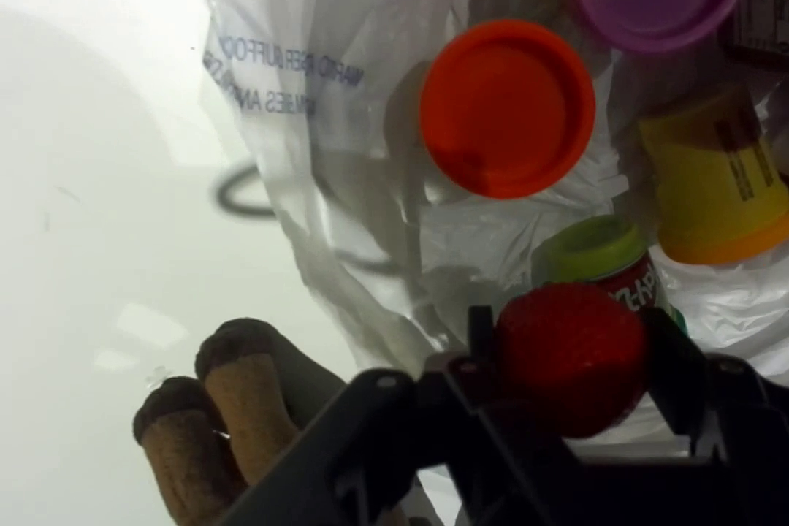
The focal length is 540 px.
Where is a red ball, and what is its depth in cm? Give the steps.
Pixel: (570, 334)
Endpoints: (570, 283), (573, 437)
Span in pixels = sqrt((573 - 570)^2 + (437 - 283)^2) = 154 px
Real span ≈ 4.2 cm
Depth = focal length * real span / span in pixels = 540 * 4.2 / 154 = 14.7 cm
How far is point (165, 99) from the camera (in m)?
0.198
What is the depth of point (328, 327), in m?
0.253
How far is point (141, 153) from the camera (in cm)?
20.7
